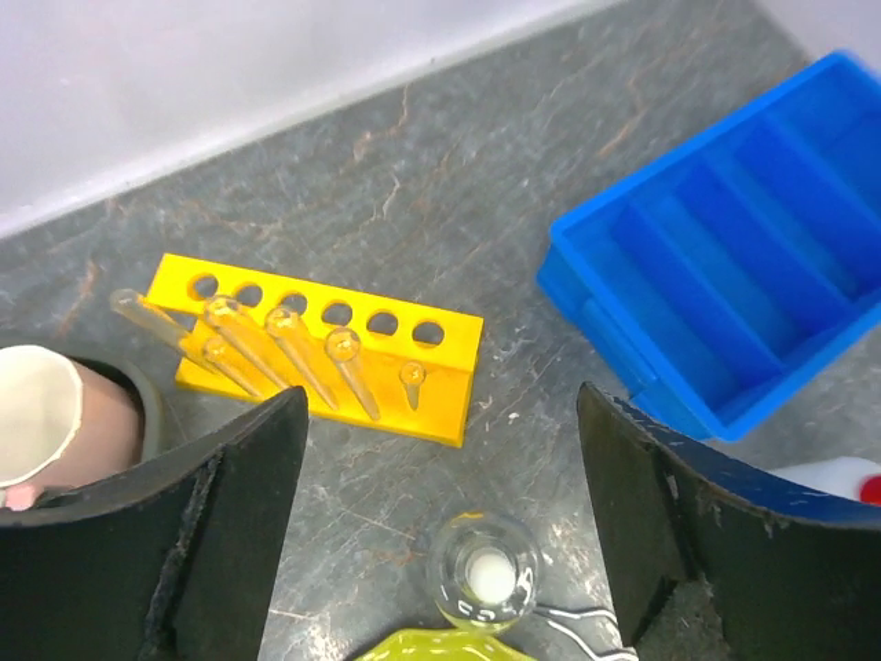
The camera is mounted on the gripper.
Operator: Between the pink mug at (36, 413) and the small white-capped flask at (481, 574), how far is it (cm)? Use a full sentence.
Robot: distance from the small white-capped flask to the pink mug is roughly 29.9 cm
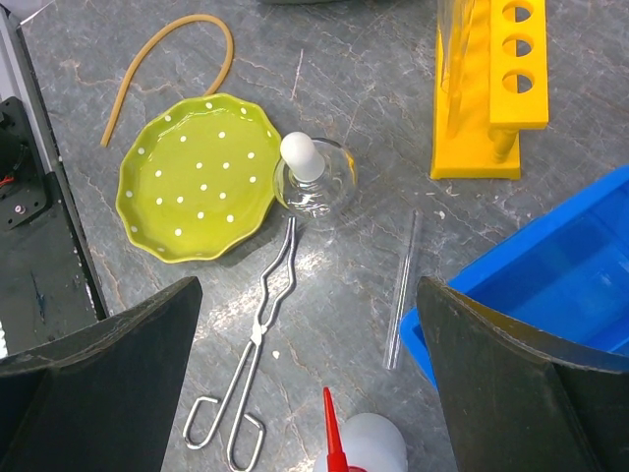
Operator: Between the white-capped flask at (313, 172) and the red-capped squeeze bottle at (370, 447), how far is it (cm)? Use a full sentence.
Robot: distance from the red-capped squeeze bottle to the white-capped flask is roughly 20.5 cm
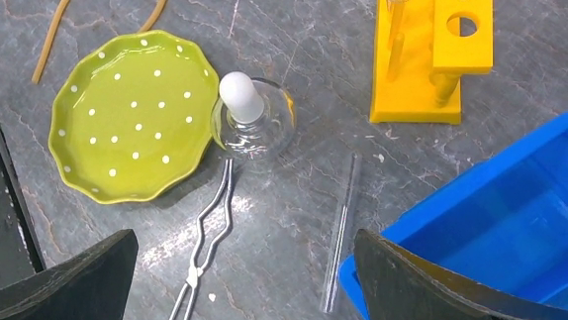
Operator: Between the yellow-green plate at (134, 114) and the thin loose tube at (340, 233), how far is it (cm)? Use a full sentence.
Robot: distance from the thin loose tube to the yellow-green plate is roughly 24.9 cm
